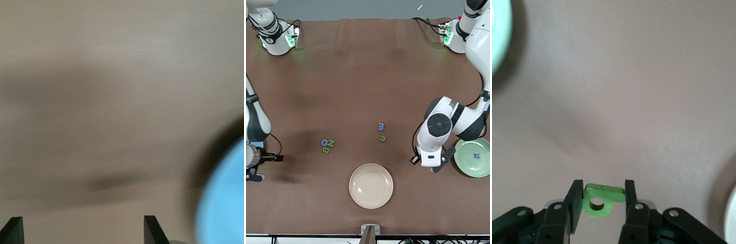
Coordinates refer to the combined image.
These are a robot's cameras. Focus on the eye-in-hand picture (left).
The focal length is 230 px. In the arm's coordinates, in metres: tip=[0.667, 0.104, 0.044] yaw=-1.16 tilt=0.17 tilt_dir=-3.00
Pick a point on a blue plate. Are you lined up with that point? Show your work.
Blue plate: at (239, 209)
Spot straight below the gripper: (88, 189)
Error right in the image ≈ 0.140 m
Error up in the image ≈ -0.019 m
Image right, in the arm's axes = (cos(yaw), sin(yaw)) = (cos(-1.16), sin(-1.16)) = (0.399, -0.917)
Image up, in the arm's axes = (-sin(yaw), cos(yaw)) = (0.917, 0.399)
Move = error right * image right + error up * image up = 0.140 * (0.399, -0.917) + (-0.019) * (0.917, 0.399) = (0.038, -0.136) m
New position = tip + move = (0.667, 0.104) + (0.038, -0.136) = (0.705, -0.032) m
Length of the move = sqrt(0.038^2 + (-0.136)^2) = 0.141 m
Lined up (within 0.02 m)? 0.141 >= 0.02, so no
